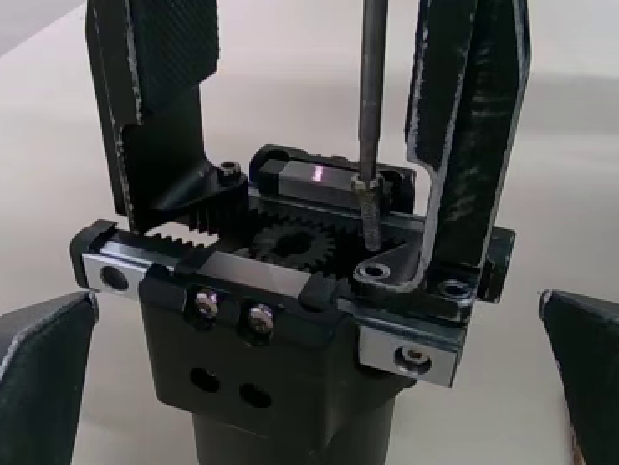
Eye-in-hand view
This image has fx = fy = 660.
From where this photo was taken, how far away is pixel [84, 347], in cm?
9.6cm

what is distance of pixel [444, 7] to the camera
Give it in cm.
8.0cm

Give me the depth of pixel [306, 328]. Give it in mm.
103mm

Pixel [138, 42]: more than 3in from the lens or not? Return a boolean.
True

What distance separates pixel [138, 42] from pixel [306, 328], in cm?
5.1cm

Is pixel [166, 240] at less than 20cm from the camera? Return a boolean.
True

